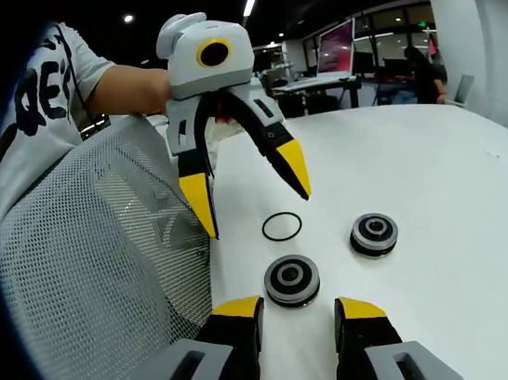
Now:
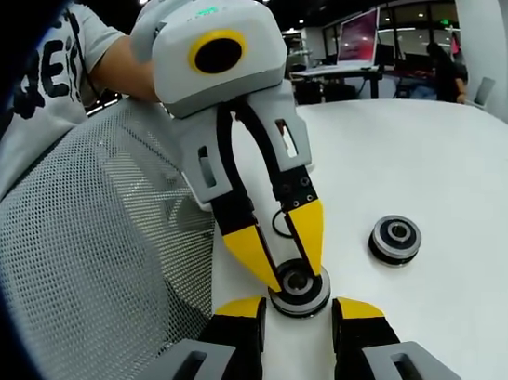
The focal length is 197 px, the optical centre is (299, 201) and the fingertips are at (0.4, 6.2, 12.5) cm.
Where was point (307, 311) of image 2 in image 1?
[299, 299]
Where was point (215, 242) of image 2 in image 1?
[211, 251]
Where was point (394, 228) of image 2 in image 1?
[372, 223]
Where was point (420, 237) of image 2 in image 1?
[396, 230]
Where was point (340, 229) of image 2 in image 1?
[323, 229]
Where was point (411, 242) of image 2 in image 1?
[389, 235]
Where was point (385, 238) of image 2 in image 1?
[364, 233]
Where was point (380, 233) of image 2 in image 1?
[358, 229]
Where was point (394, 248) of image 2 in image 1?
[372, 241]
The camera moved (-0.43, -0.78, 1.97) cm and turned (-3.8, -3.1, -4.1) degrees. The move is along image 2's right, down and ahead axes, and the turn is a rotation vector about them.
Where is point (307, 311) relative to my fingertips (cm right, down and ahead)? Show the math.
In image 1: (299, 299)
Lens distortion: too large to triangulate
Depth by eye ≈ 10.9 cm
Right of the camera ≈ 0.5 cm
Down from the camera ≈ 6.8 cm
Offset = (right, down, depth) − fingertips = (0.5, 6.8, 10.9) − (0.4, 6.2, 12.5) = (0.1, 0.6, -1.6) cm
Between the fingers? yes
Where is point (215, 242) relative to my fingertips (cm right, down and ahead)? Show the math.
In image 1: (211, 251)
Lens distortion: too large to triangulate
Depth by eye ≈ 18.2 cm
Right of the camera ≈ -8.4 cm
Down from the camera ≈ 4.1 cm
Offset = (right, down, depth) − fingertips = (-8.4, 4.1, 18.2) − (0.4, 6.2, 12.5) = (-8.8, -2.1, 5.7) cm
Between the fingers? no
